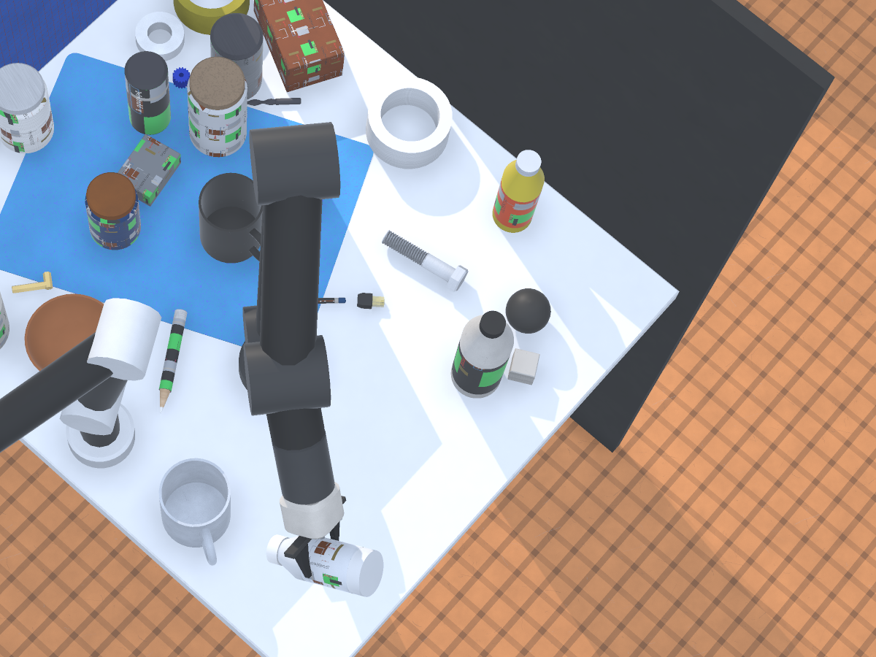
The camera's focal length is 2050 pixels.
> How far away does the plug at pixel (369, 301) sit from the point where this was shot in meters?
around 2.56 m
> nearer the camera? the jar at pixel (112, 211) or the point at (615, 499)
the jar at pixel (112, 211)
> What's the camera's distance to the gear at pixel (181, 77) in meters?
around 2.64 m
> What's the z-distance of the point at (285, 0) from the camera in meters?
around 2.64 m
> distance camera the point at (369, 558)
Report lengths in meters.
around 2.06 m
